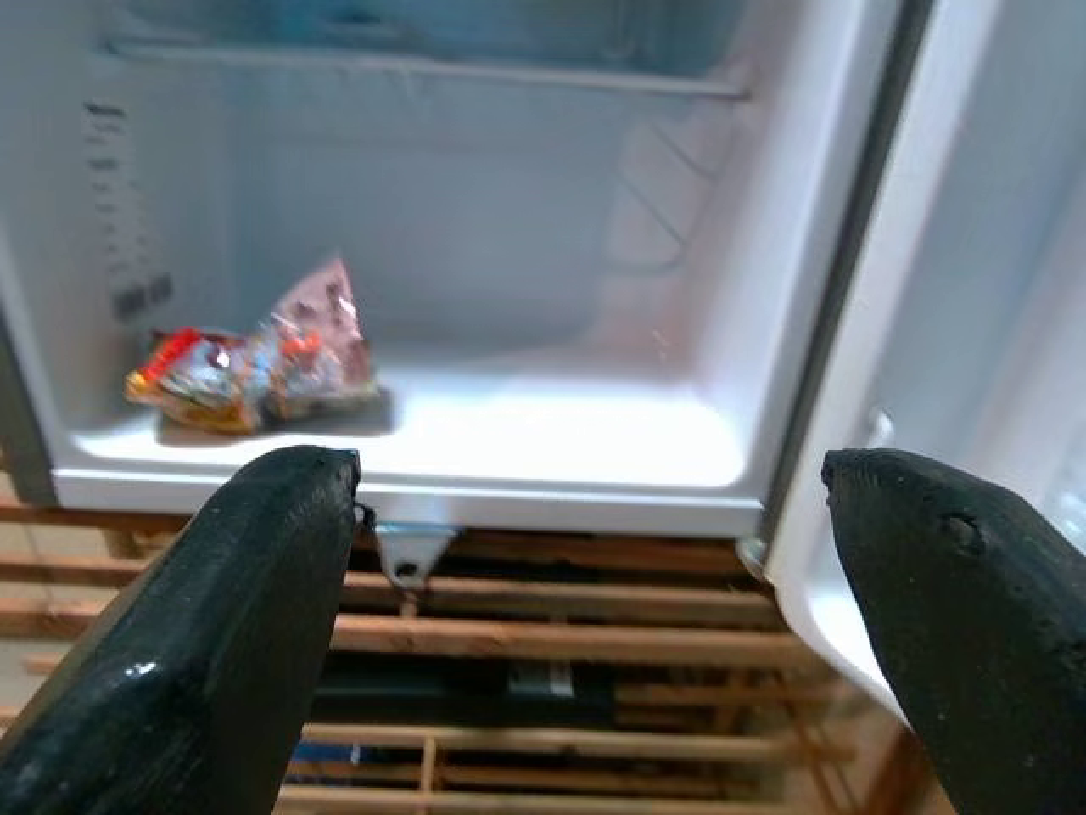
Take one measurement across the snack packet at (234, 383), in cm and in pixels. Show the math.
True span ≈ 10.4 cm
Endpoints: (166, 415), (359, 327)
Span in the image = √((359 - 166)² + (415 - 327)²) = 212 px
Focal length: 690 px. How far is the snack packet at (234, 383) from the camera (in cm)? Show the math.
Depth = focal length · true span / span in the image = 690 · 10.4 / 212 = 33.8 cm
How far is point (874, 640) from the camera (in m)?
0.090
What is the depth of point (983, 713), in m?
0.069
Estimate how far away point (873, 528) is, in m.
0.089
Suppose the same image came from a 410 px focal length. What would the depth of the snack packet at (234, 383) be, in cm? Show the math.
Depth = focal length · true span / span in the image = 410 · 10.4 / 212 = 20.1 cm
